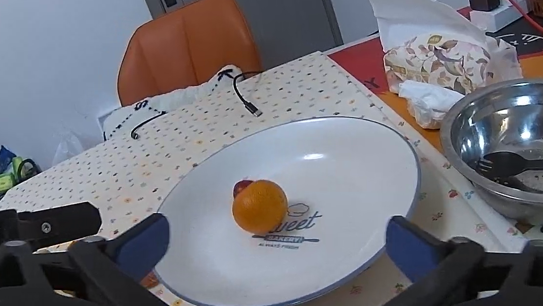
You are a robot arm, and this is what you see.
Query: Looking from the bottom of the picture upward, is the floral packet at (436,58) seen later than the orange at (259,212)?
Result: yes
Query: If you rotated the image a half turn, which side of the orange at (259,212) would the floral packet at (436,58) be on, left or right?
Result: left
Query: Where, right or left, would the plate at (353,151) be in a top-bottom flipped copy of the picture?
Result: right
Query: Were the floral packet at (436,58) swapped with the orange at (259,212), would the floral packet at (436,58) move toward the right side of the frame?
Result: no
